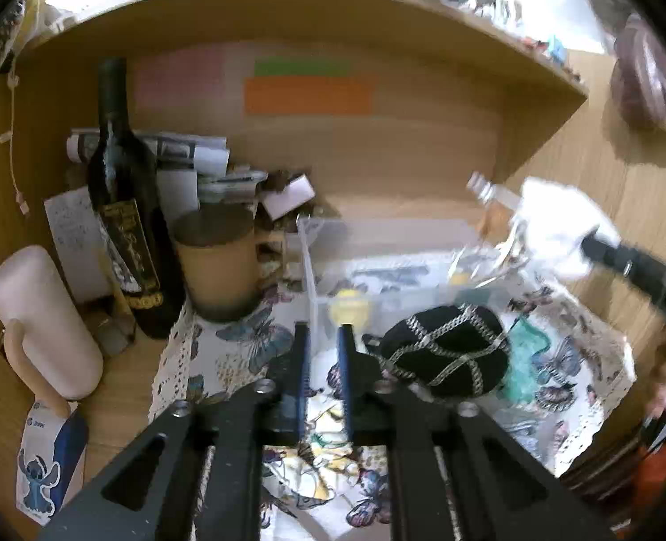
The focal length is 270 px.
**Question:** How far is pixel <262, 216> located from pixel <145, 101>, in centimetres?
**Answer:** Close to 27.4 cm.

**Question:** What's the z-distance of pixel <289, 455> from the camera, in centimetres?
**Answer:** 17.5 cm from the camera.

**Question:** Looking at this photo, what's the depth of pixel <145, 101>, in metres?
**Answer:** Depth: 0.282 m.

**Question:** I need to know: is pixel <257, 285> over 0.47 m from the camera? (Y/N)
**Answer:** N

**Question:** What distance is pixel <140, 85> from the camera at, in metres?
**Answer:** 0.262 m or so.

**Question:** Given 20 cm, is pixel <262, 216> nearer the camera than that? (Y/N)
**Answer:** N

